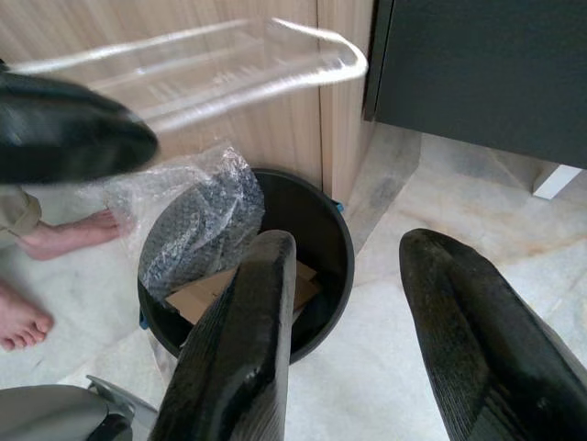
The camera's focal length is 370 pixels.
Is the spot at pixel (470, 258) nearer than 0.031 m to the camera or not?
nope
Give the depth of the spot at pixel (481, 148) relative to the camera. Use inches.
approximately 34.4 in
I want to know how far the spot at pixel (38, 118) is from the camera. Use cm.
approximately 11.1 cm
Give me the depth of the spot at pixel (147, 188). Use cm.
approximately 54.1 cm
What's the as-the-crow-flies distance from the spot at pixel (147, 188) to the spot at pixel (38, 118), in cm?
approximately 44.9 cm
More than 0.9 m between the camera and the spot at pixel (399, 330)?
nope
